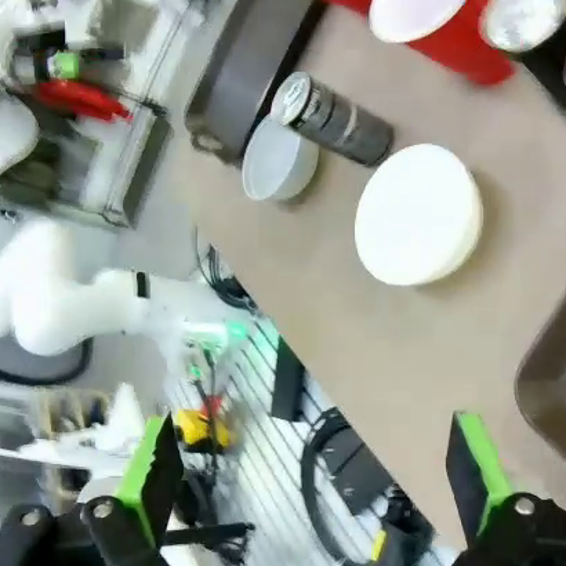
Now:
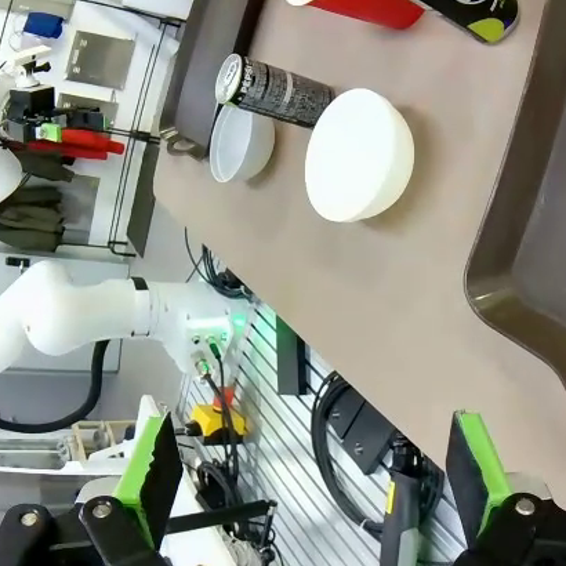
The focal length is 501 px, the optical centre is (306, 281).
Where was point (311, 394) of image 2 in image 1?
[305, 423]
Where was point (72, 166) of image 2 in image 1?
[75, 122]
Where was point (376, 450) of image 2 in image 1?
[367, 495]
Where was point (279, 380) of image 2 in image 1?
[273, 402]
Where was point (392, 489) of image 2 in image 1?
[381, 538]
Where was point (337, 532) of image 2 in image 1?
[313, 563]
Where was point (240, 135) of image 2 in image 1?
[283, 154]
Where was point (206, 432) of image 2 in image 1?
[189, 440]
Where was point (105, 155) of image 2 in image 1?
[111, 117]
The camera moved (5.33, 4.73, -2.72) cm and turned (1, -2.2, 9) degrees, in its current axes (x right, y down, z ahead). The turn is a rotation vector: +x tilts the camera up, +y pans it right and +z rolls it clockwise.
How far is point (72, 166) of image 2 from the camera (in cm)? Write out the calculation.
Match in image 1: (75, 122)
Lens distortion: too large to triangulate
Estimated depth ~ 406.1 cm
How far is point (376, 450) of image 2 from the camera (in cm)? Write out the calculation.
Match in image 1: (367, 495)
Lens distortion: too large to triangulate
Estimated depth ~ 60.8 cm
